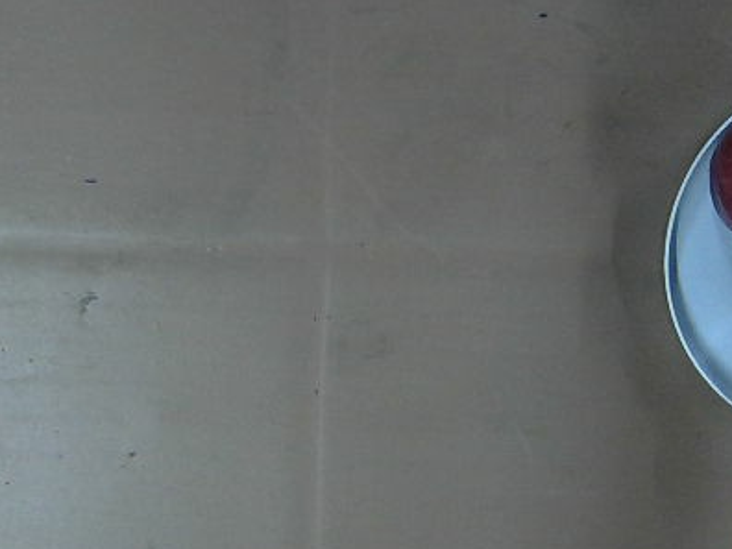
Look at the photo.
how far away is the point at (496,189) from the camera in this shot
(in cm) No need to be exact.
44 centimetres, roughly.
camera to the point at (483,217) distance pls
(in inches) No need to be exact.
17 inches from the camera.
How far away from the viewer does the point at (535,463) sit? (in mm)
The camera is 452 millimetres from the point at (535,463).
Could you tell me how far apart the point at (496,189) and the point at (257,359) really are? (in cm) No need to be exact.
15 centimetres
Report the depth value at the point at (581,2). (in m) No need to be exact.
Looks like 0.43 metres.
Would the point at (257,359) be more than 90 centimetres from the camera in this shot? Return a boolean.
False
